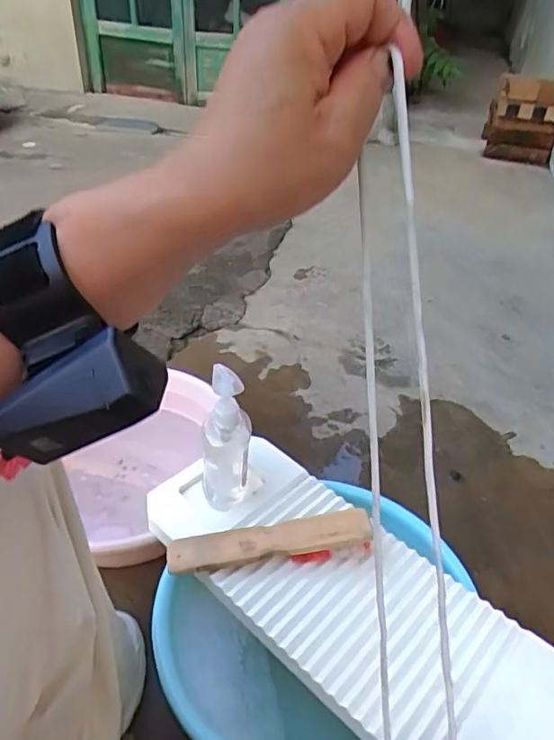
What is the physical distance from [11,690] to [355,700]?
0.948 feet

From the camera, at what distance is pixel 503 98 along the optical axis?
2.107 metres

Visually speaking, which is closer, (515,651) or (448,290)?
(515,651)

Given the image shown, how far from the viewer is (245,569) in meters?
0.584

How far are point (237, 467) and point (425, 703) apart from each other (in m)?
0.304

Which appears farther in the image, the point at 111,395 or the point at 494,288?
the point at 494,288

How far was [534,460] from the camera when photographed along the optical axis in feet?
3.136

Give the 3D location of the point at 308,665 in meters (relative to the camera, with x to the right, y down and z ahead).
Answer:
(0.029, 0.272, 0.518)

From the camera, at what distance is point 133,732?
1.949 feet

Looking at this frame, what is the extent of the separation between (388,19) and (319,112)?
0.169 ft

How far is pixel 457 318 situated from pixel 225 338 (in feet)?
1.749

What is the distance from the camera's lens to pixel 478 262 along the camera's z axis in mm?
1514

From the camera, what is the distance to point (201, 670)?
0.550 m

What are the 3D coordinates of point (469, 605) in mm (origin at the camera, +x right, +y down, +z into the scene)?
(197, 240, 575)

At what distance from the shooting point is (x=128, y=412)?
20.8cm

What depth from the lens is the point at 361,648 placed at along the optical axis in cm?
53.1

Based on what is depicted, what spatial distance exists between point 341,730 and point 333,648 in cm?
8.6

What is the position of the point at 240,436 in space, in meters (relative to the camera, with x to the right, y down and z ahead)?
(-0.040, 0.072, 0.615)

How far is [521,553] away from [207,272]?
3.094 ft

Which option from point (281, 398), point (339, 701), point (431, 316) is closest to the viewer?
point (339, 701)

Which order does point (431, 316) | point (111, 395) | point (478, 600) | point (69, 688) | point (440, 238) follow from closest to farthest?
point (111, 395) < point (69, 688) < point (478, 600) < point (431, 316) < point (440, 238)

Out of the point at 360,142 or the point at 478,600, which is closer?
the point at 360,142

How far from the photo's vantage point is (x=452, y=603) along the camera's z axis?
0.578 meters
